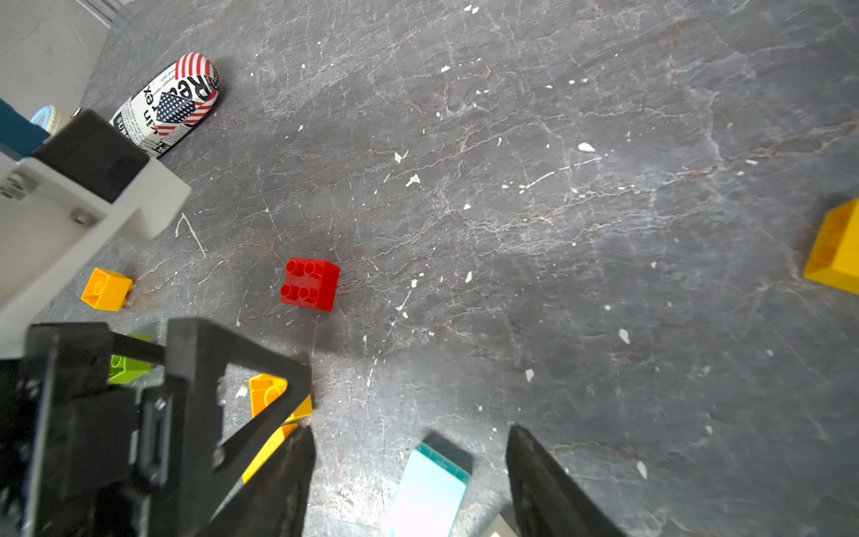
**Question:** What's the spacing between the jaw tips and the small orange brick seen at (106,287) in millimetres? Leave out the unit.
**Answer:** 353

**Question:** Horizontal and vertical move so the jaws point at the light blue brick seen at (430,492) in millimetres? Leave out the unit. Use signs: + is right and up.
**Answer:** 8, -78

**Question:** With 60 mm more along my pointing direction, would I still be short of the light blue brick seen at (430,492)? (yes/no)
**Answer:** no

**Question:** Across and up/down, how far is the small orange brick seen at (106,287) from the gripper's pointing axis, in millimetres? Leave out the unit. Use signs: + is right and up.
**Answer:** -296, -55

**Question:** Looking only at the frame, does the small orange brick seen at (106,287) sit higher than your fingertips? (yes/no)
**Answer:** yes

